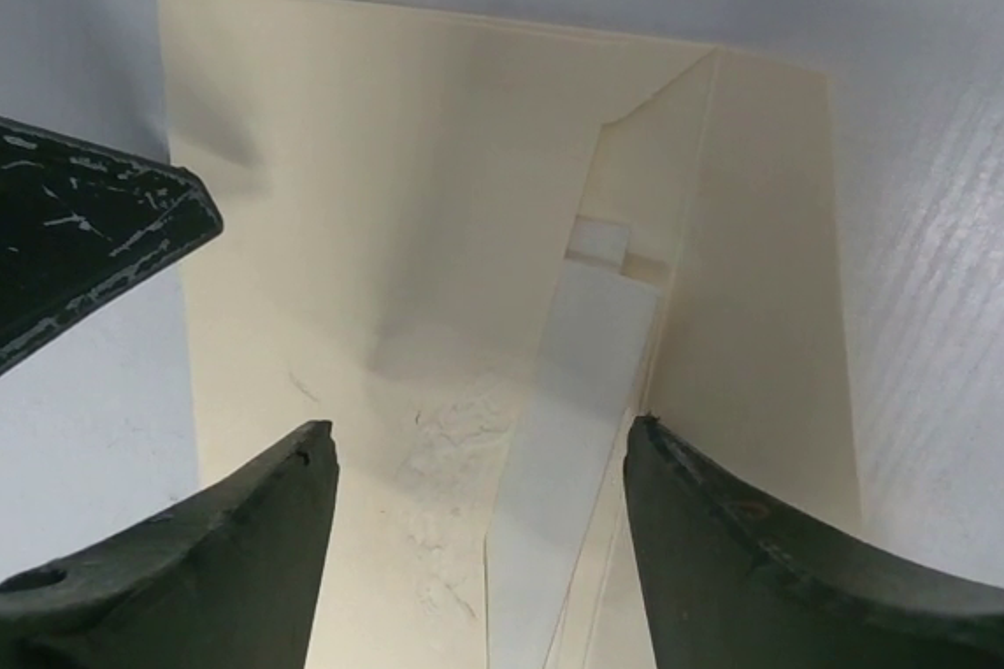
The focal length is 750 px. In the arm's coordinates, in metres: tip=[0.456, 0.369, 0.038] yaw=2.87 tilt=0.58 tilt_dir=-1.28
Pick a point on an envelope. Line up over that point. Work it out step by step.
Envelope: at (404, 139)
Spot straight below the gripper: (500, 398)
Gap right in the picture ≈ -0.019 m
Gap up in the picture ≈ 0.054 m
Picture right, in the arm's axes = (cos(yaw), sin(yaw)) = (cos(2.87), sin(2.87)) = (-0.963, 0.268)
Picture up, in the arm's axes = (-sin(yaw), cos(yaw)) = (-0.268, -0.963)
Move = gap right * picture right + gap up * picture up = -0.019 * (-0.963, 0.268) + 0.054 * (-0.268, -0.963) = (0.004, -0.057) m
Goal = tip + move = (0.456, 0.369) + (0.004, -0.057) = (0.460, 0.312) m
Length of the move = sqrt(0.004^2 + (-0.057)^2) = 0.057 m
Lined up to begin with (within 0.02 m)? 0.057 >= 0.02, so no
